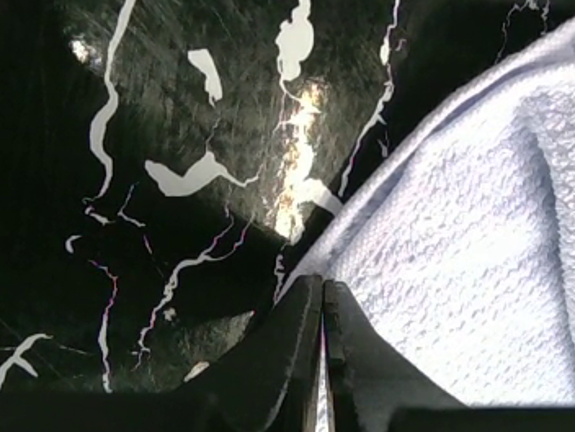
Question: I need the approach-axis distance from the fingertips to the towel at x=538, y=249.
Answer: 2.8 cm along the approach axis.

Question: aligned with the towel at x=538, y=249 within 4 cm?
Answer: No

